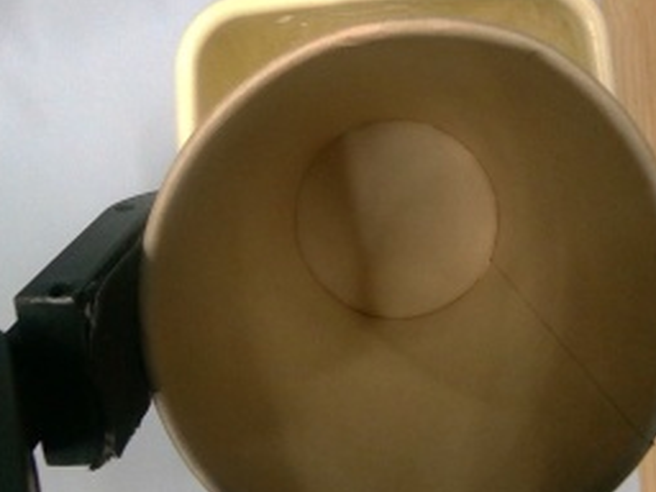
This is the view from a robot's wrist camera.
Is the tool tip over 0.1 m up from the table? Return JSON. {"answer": true}
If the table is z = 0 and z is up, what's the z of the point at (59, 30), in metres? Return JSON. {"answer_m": 0.000}
